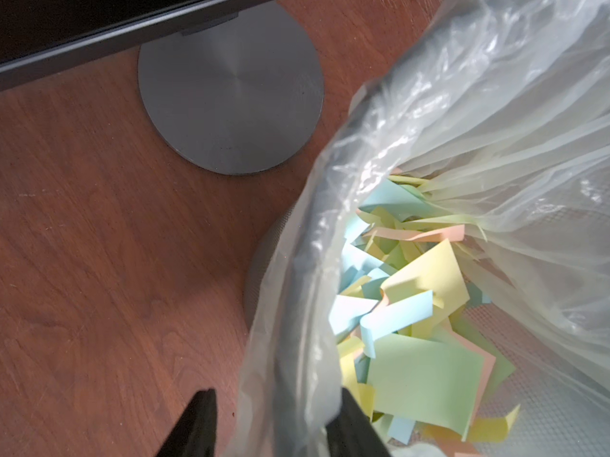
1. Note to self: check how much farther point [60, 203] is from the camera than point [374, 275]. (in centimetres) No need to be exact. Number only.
5
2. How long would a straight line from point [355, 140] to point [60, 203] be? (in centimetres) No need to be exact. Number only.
31
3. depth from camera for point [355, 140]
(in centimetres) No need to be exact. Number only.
8
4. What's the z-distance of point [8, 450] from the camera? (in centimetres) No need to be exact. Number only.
26
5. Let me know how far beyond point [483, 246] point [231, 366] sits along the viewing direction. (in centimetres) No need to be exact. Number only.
7
